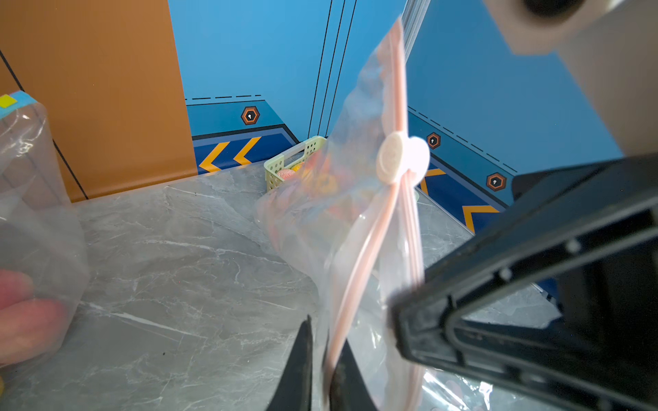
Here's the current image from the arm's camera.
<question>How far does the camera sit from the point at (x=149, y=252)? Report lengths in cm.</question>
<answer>I'd estimate 38.2 cm.</answer>
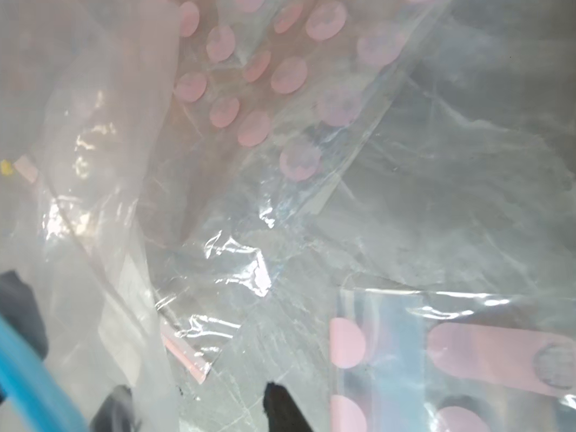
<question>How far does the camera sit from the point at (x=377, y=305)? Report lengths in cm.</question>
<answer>I'd estimate 24.5 cm.</answer>
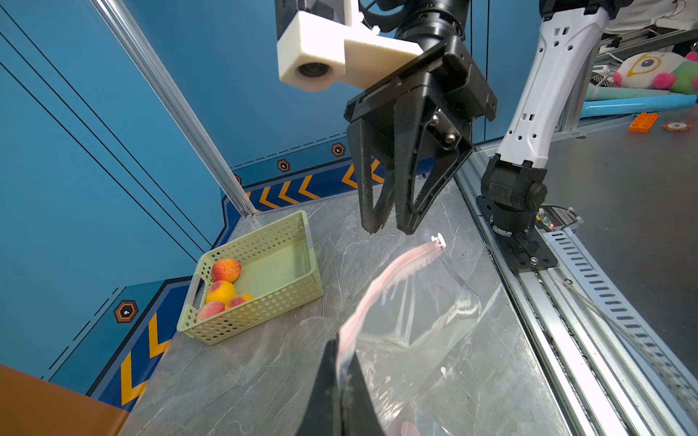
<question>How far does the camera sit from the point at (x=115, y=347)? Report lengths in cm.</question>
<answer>I'd estimate 49.5 cm.</answer>
